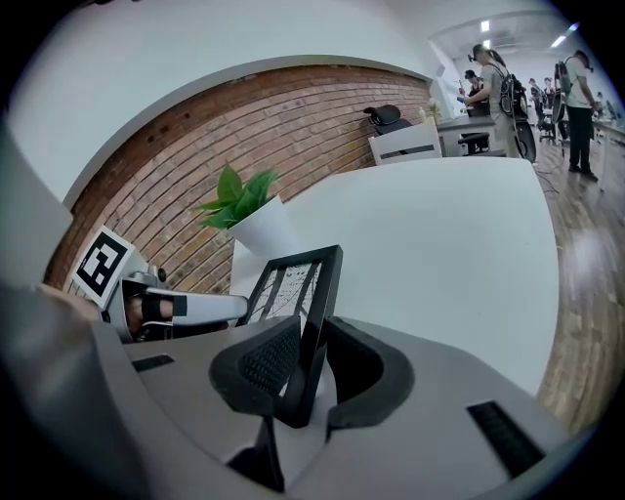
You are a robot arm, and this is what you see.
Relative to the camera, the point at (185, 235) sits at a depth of 54.3 centimetres.
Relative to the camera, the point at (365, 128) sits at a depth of 85.5 centimetres.
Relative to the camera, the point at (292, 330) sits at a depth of 9.3 centimetres.
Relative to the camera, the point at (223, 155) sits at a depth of 54.4 centimetres.
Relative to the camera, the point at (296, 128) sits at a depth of 66.1 centimetres.
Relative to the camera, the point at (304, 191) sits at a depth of 76.8 centimetres.
